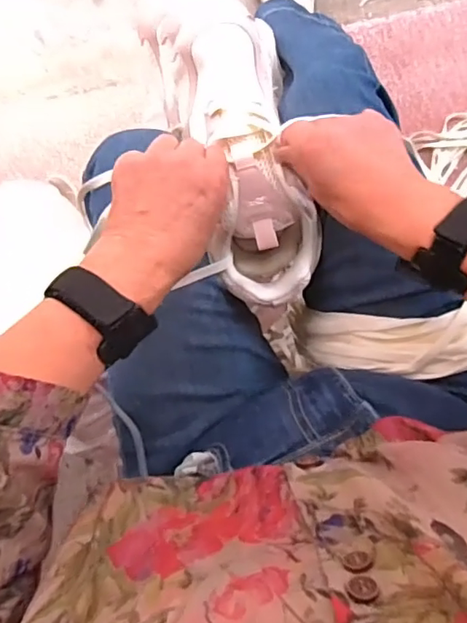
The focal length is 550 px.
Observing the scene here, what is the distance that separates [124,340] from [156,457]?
153 mm

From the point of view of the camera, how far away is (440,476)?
261mm

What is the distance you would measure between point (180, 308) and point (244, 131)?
5.85 inches

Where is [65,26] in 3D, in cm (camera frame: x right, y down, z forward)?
(-27.8, -47.7, 86.8)

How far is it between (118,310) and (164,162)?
0.11m

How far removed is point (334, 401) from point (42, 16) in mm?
842

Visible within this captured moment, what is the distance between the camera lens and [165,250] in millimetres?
337

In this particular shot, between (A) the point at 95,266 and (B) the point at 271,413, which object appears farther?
(B) the point at 271,413

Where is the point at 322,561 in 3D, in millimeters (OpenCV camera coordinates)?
(38, 100, 238)

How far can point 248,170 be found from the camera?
0.41 meters

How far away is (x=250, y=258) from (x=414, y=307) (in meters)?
0.15

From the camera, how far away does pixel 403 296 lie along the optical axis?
16.62 inches

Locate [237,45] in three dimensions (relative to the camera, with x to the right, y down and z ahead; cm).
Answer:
(0.4, -21.3, 41.0)

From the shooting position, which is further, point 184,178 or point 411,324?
point 411,324

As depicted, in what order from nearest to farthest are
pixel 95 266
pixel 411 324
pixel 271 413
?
pixel 95 266
pixel 271 413
pixel 411 324

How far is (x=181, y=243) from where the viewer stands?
34.2 cm

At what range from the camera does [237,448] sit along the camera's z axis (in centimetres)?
37.4

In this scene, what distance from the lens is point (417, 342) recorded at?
42.2cm

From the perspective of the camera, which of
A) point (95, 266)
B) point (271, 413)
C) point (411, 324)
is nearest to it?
point (95, 266)

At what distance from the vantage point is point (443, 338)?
1.363ft

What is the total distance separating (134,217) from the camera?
1.126 feet

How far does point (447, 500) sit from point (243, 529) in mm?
96
